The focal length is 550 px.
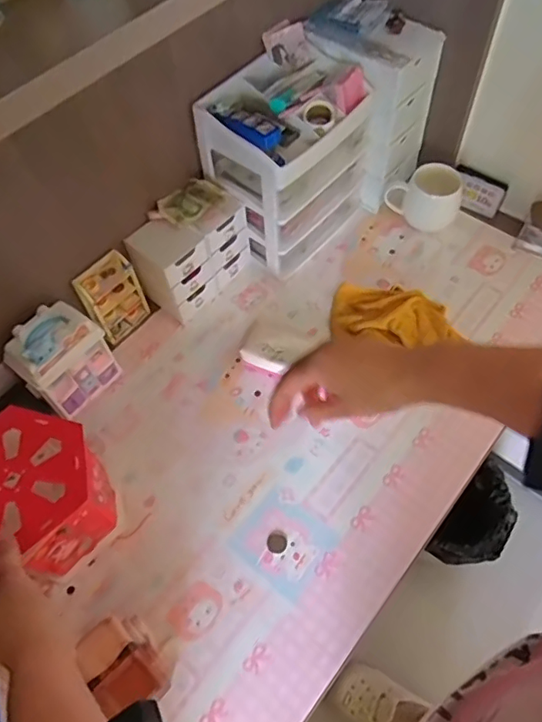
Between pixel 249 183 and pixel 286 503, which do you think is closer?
pixel 286 503

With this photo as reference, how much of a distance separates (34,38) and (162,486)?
0.496m

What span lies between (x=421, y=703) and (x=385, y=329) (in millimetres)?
879

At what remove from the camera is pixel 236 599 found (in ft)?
2.061

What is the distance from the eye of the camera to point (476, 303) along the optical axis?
0.846 m

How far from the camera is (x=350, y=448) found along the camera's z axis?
707mm

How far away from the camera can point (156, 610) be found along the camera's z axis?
617 millimetres

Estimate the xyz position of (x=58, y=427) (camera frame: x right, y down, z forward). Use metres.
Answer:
(-0.236, 0.074, 0.607)

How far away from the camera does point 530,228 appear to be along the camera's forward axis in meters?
0.910

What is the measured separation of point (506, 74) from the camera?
74.3 centimetres

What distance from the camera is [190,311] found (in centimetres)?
81.7

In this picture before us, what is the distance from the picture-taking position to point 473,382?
1.376 ft

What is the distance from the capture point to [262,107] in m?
0.754

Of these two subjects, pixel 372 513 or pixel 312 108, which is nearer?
pixel 372 513

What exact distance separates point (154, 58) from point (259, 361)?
391 mm

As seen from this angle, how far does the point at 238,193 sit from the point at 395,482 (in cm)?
45.1

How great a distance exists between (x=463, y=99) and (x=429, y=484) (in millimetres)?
595

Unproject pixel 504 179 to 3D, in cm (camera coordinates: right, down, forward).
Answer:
(38.8, -30.1, 90.5)

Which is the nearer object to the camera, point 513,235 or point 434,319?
point 434,319

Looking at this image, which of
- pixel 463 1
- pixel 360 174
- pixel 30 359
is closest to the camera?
pixel 30 359

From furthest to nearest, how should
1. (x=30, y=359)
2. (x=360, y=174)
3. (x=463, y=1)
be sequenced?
(x=360, y=174)
(x=463, y=1)
(x=30, y=359)

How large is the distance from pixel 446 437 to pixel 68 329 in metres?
0.492

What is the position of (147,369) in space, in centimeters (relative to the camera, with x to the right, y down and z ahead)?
(-17.6, 1.2, 77.7)
